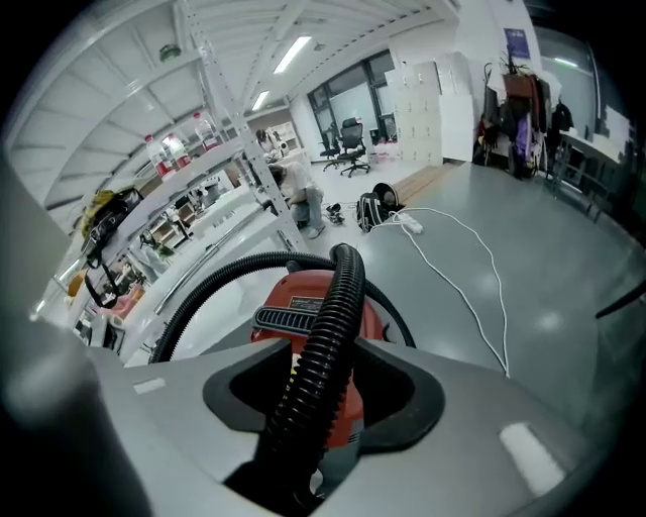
> So how far away from us is the hose at (x=328, y=324) in this picture?
103 millimetres
> So how far away from us is pixel (x=227, y=229) in this picture?
811 millimetres
> So how far away from us is pixel (x=328, y=272) in this picture?
262 millimetres
> So how far away from us is pixel (x=327, y=213) in this picture?
1959 millimetres
> So how far away from us is pixel (x=224, y=205) in this picture?
1001 millimetres
> So how far away from us is pixel (x=339, y=197) in this picture?
2276 millimetres
> How far into the scene is pixel (x=183, y=283), counting from the camera?
553 millimetres
> need distance pixel (x=183, y=283) to the hose at (x=328, y=324)
791 millimetres
